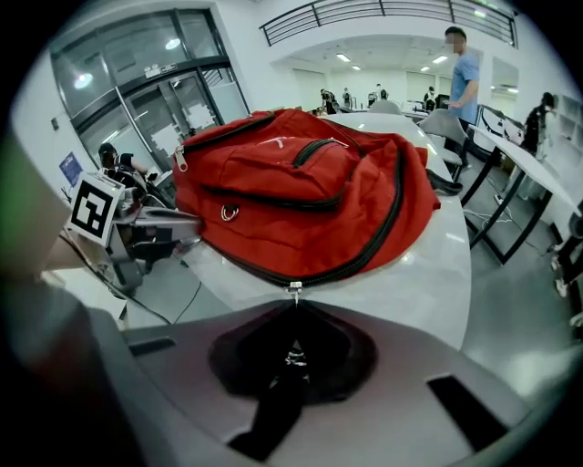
closest between the point at (207, 193) and the point at (301, 224)	point at (301, 224)
closer to camera (the point at (338, 171) vs the point at (394, 140))	point at (338, 171)
farther target (the point at (332, 118), the point at (268, 202))	point at (332, 118)
the point at (338, 164) distance from lens (centimeters)	16
3D dist the point at (338, 164) to the point at (394, 140) (centimeters)	15
